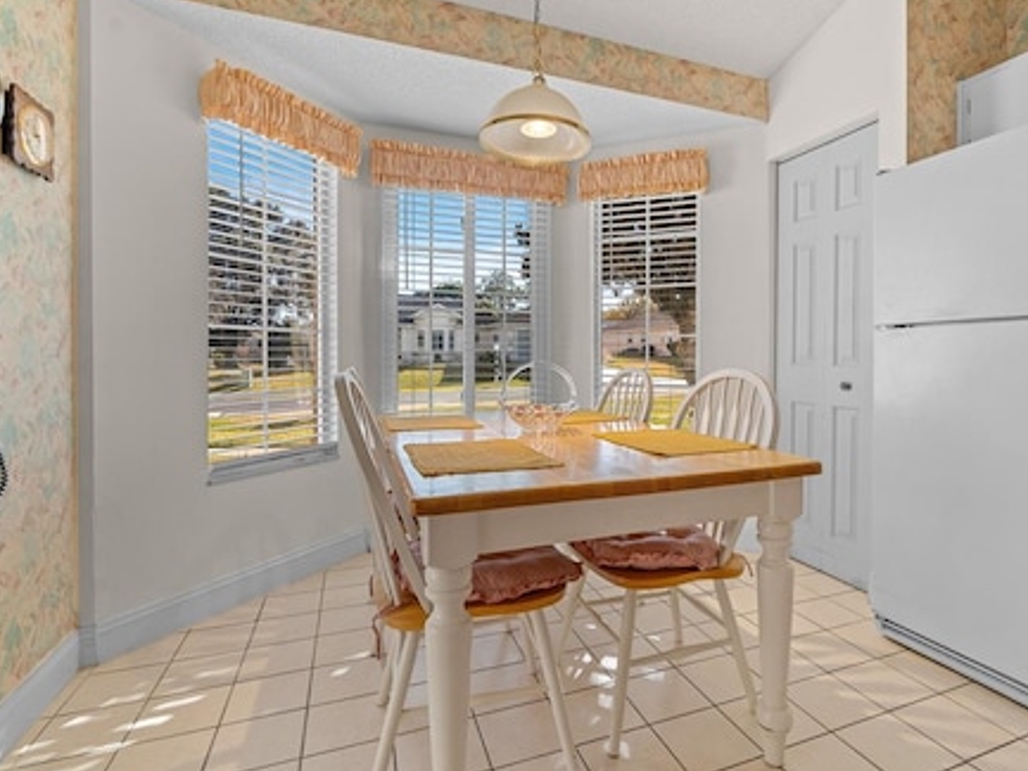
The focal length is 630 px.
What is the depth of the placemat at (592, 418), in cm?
242.9
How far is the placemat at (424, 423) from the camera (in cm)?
229.1
